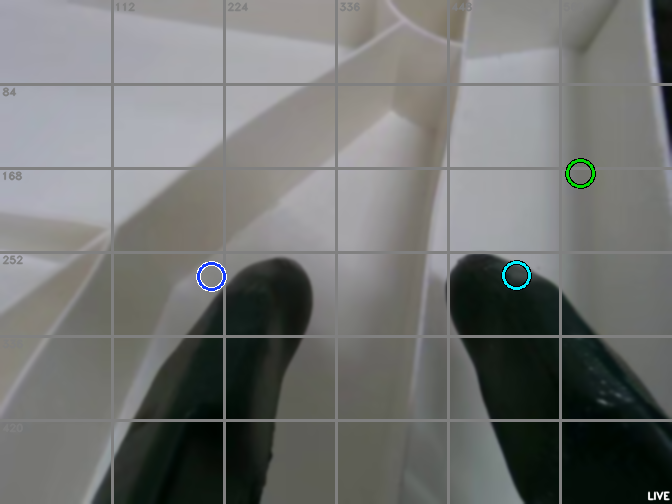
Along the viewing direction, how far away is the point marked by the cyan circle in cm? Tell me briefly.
Somewhere near 7.9 cm.
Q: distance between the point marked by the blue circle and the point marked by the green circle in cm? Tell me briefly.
I'd say 13.0 cm.
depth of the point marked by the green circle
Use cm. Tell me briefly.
I'd say 14.6 cm.
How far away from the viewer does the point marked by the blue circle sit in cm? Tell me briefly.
13.5 cm from the camera.
